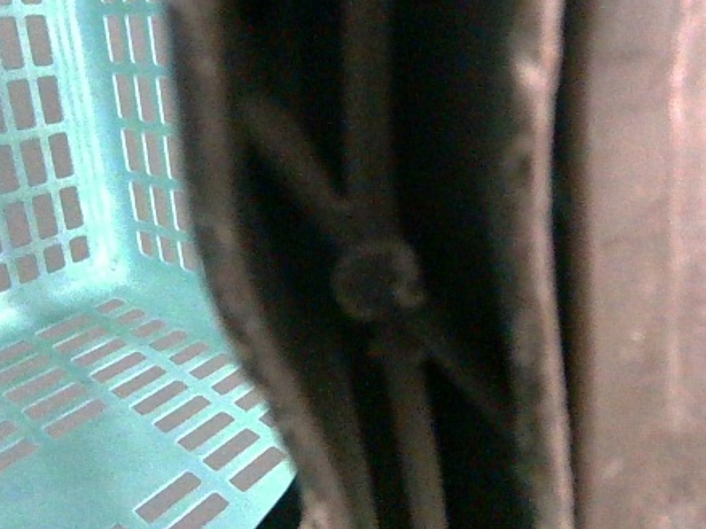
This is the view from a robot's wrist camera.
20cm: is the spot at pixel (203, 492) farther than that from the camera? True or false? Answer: true
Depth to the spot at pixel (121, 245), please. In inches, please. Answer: 13.4in
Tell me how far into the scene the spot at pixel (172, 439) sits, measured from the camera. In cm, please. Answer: 26.3cm
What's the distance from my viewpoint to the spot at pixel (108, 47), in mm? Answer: 297mm
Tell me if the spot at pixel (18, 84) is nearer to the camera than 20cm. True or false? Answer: false
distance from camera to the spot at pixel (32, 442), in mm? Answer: 260mm
